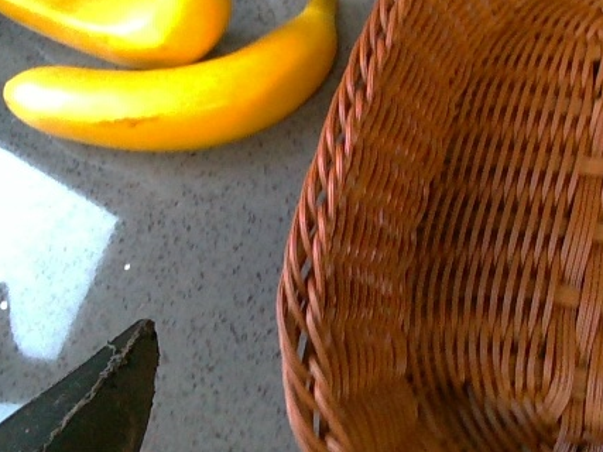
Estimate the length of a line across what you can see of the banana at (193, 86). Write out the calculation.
Real size ≈ 15.8 cm
Endpoints: (43, 131), (336, 44)
Apparent size = √((336 - 43)² + (131 - 44)²) = 306 px
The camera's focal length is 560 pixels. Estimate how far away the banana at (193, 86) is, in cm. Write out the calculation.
Distance from the camera = focal length · real size / apparent size = 560 · 15.8 / 306 = 28.9 cm
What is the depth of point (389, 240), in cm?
23.1
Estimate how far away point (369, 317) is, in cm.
21.3
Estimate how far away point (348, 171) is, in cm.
21.1
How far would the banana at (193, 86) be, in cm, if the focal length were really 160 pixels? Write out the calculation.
Distance from the camera = focal length · real size / apparent size = 160 · 15.8 / 306 = 8.3 cm
